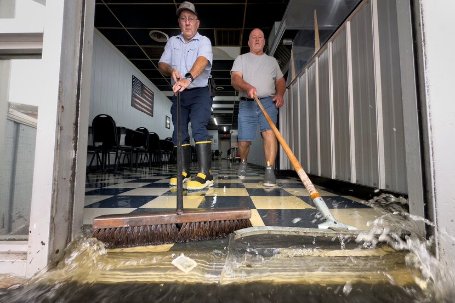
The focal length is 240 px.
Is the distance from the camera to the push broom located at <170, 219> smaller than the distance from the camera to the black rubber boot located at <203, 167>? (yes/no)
yes

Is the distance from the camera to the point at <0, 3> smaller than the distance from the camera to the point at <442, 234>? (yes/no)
no

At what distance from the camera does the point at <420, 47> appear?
The point at <420, 47> sits about 79.6 centimeters away.

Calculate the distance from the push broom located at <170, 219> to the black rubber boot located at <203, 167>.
Somewhere around 97.5 centimeters.

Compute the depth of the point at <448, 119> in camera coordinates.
75.8 centimeters or so.

